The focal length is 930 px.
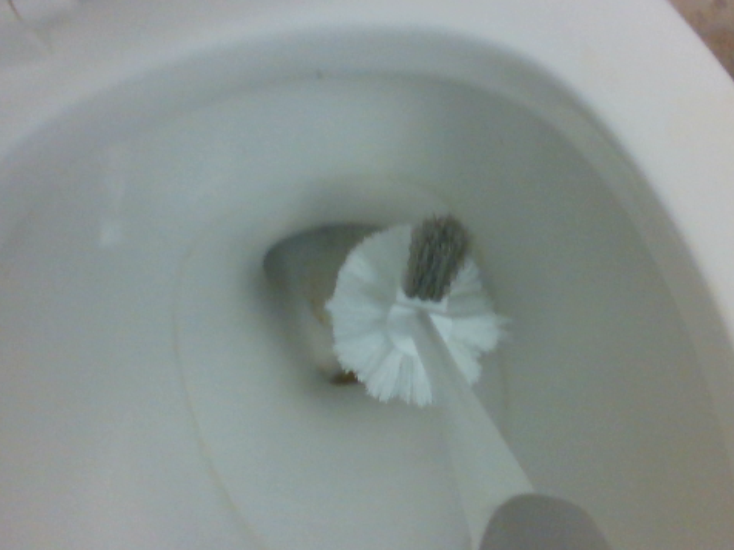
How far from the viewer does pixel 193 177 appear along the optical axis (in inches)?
17.23

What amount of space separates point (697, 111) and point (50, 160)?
9.32 inches

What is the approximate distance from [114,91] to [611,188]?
7.34 inches

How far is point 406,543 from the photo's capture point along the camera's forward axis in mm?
465

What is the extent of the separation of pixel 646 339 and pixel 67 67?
9.46 inches

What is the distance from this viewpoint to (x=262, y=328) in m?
0.543

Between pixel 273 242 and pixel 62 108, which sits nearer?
pixel 62 108

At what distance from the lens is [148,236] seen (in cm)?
45.0

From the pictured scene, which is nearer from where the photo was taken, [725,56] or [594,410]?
[594,410]

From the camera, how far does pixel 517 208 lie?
0.427 meters

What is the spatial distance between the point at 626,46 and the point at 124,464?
0.290 meters

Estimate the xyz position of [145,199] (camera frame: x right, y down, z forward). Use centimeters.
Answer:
(-10.2, -3.5, 42.9)

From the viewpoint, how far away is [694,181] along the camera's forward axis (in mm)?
312

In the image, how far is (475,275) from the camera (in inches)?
18.75

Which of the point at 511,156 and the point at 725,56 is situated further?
the point at 725,56

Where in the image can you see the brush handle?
(469, 425)

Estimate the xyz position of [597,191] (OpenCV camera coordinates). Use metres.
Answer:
(0.088, -0.032, 0.362)

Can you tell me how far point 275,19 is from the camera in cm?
33.1
